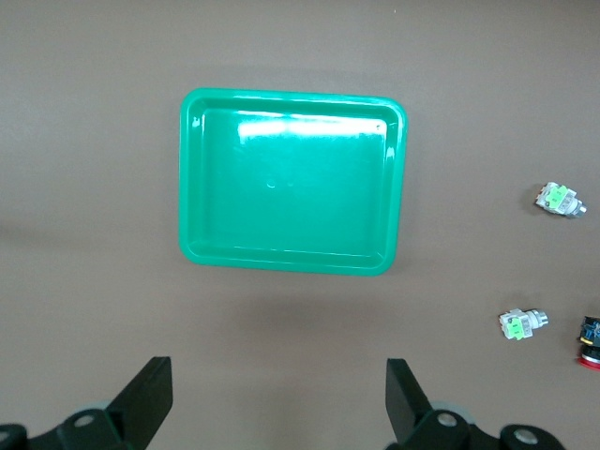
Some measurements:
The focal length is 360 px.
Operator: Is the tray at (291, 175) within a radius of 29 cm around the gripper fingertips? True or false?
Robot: False
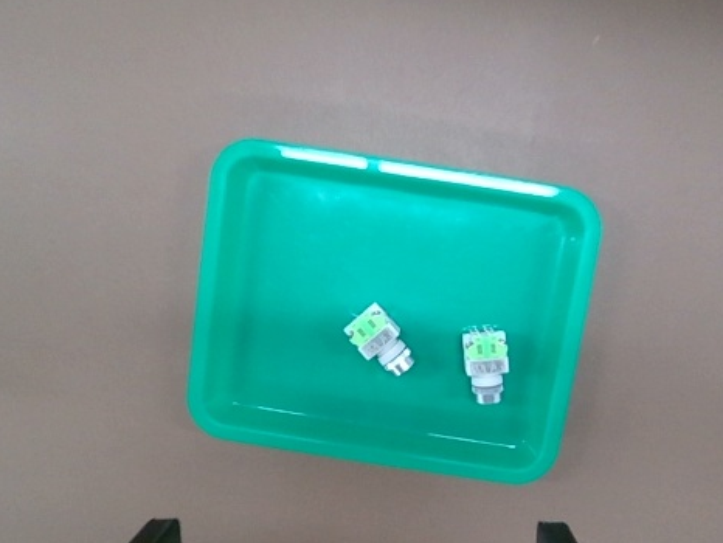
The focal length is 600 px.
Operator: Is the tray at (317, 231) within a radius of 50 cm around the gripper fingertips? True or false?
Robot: True
